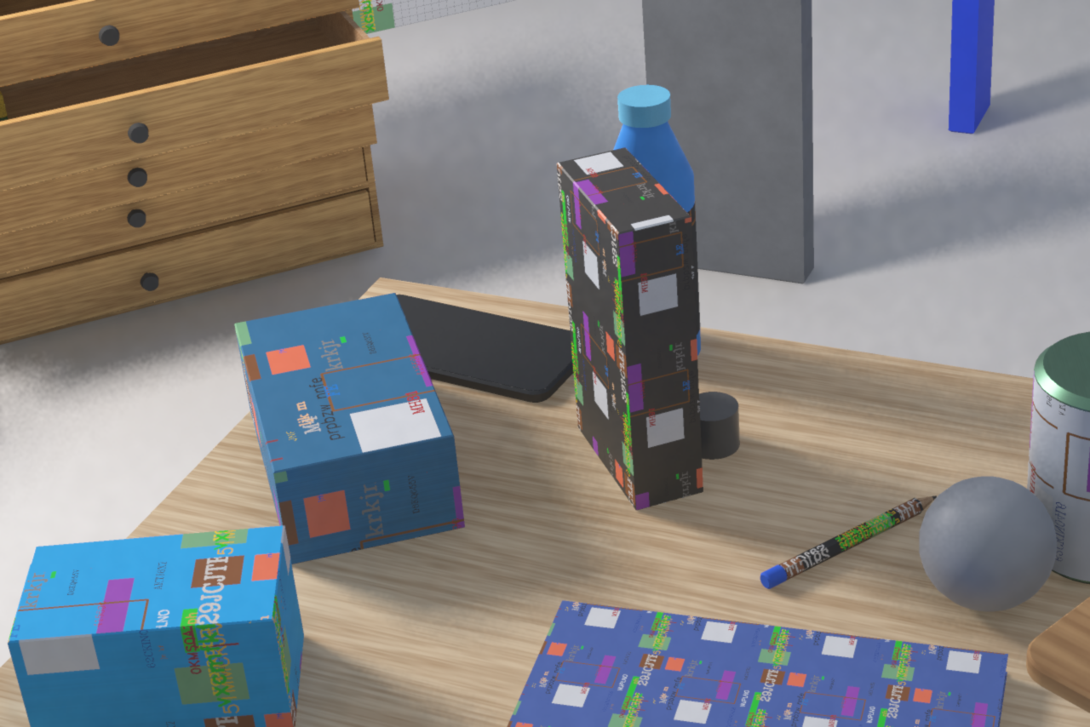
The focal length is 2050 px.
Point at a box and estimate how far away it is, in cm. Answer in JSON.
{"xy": [349, 428], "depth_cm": 109.4}
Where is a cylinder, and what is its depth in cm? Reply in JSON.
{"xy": [719, 425], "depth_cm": 113.8}
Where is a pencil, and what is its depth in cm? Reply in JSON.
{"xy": [844, 541], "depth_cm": 106.4}
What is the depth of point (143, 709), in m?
0.969
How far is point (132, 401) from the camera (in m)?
2.832
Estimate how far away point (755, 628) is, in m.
1.003
